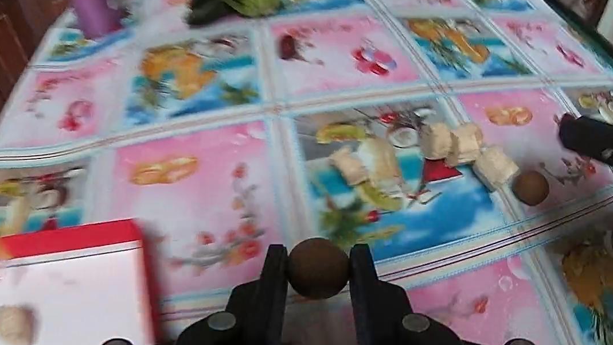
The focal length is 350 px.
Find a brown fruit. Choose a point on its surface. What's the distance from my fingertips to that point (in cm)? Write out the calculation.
Where the fingertips would meet: at (315, 259), depth ≈ 13.1 cm
Brown fruit: at (317, 264), depth ≈ 10.7 cm
Ahead = object depth - fingertip depth = 10.7 - 13.1 = -2.4 cm
Right of the fingertips ≈ 0.1 cm
Down from the fingertips ≈ -0.5 cm
Total distance = √(ahead² + right² + down²) = √((-2.4)² + 0.1² + (-0.5)²) = 2.5 cm
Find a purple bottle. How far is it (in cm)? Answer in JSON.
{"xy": [88, 3], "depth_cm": 33.3}
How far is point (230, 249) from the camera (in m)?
0.203
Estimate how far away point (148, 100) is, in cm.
28.6
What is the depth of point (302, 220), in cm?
21.6
